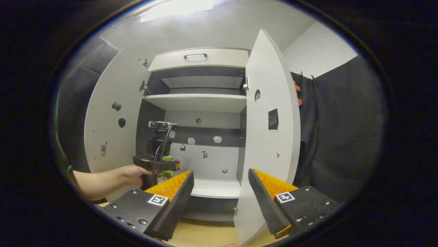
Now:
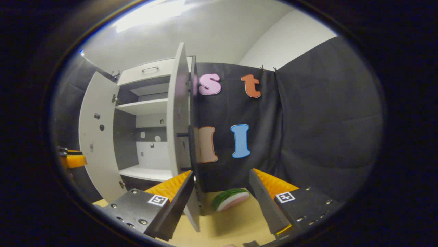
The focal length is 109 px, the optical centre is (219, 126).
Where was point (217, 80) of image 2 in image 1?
hidden
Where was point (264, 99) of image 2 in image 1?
[304, 107]
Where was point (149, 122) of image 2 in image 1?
[181, 121]
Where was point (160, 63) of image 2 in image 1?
[208, 51]
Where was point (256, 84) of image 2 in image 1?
[297, 91]
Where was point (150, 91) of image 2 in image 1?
[188, 84]
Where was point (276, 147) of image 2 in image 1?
[309, 158]
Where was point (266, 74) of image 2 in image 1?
[306, 81]
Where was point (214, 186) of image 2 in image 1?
hidden
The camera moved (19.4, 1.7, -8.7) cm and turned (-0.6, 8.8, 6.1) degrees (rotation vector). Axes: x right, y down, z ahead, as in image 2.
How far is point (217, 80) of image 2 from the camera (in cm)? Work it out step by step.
Match in image 1: hidden, so can't triangulate
Estimated depth ≈ 88.6 cm
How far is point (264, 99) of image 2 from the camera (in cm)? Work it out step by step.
Match in image 1: (304, 107)
Lens distortion: too large to triangulate
Estimated depth ≈ 95.8 cm
